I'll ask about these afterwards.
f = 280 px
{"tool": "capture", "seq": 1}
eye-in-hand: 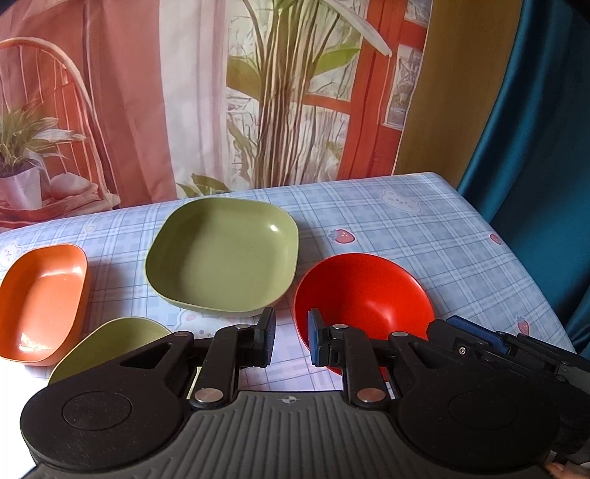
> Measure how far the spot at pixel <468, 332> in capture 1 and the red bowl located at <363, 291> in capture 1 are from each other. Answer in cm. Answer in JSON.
{"result_cm": 11.4}
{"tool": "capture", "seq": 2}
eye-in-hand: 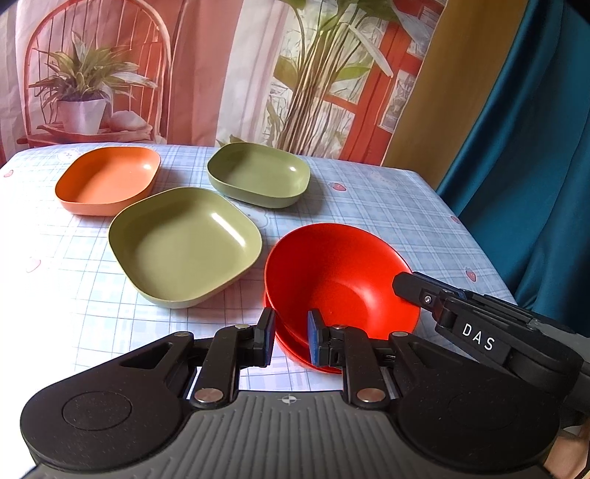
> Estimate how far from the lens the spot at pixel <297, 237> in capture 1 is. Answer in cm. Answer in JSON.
{"result_cm": 28.2}
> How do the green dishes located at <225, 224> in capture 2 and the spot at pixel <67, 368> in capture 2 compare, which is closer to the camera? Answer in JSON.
{"result": "spot at pixel <67, 368> in capture 2"}
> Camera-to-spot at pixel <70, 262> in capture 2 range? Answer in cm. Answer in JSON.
{"result_cm": 23.5}
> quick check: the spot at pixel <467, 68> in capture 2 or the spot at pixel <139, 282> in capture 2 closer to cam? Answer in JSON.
{"result": "spot at pixel <139, 282> in capture 2"}
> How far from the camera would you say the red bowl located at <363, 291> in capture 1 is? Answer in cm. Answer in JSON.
{"result_cm": 25.7}
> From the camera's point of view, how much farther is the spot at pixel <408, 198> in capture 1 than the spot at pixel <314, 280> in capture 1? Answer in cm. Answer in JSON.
{"result_cm": 18.3}
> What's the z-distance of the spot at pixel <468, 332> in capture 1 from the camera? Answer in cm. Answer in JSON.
{"result_cm": 16.1}
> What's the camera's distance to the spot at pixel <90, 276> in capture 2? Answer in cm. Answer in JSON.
{"result_cm": 23.4}
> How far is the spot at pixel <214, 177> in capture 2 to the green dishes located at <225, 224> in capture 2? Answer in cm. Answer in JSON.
{"result_cm": 9.8}
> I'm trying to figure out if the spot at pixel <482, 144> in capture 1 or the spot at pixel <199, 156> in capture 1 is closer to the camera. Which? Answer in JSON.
{"result": "spot at pixel <199, 156> in capture 1"}
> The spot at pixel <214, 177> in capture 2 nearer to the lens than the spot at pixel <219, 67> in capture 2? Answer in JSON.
{"result": true}
